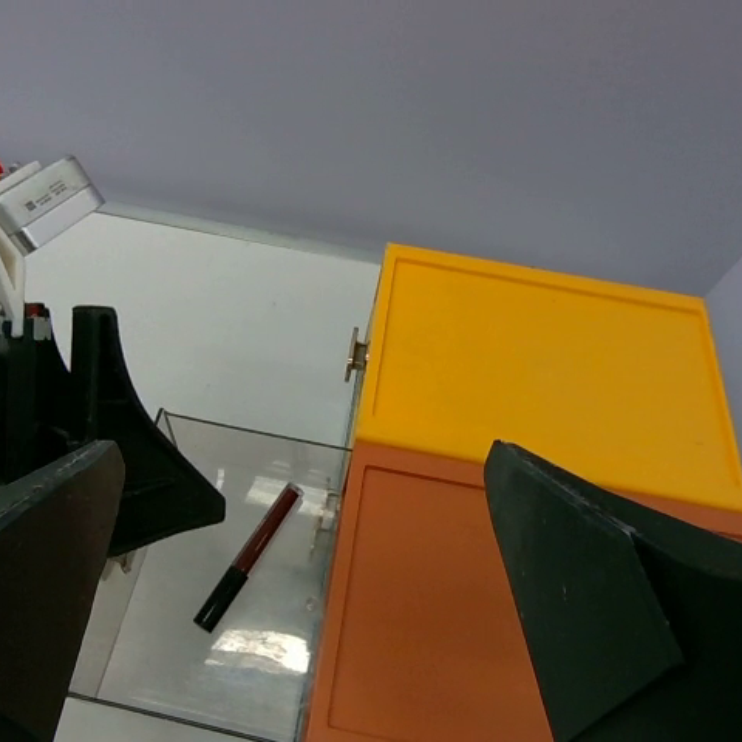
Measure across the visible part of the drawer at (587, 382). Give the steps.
True span ≈ 22.8 cm
Edge pixels: (369, 344), (727, 407)
Span in pixels = √((727 − 369)² + (407 − 344)²) = 364 px
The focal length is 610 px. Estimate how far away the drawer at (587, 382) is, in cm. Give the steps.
Depth = focal length × true span / span in pixels = 610 × 22.8 / 364 = 38.2 cm
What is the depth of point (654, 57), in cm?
51.9
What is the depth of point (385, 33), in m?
0.548
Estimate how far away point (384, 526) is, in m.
0.330
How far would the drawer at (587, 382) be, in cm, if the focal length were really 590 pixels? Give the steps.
Depth = focal length × true span / span in pixels = 590 × 22.8 / 364 = 37.0 cm
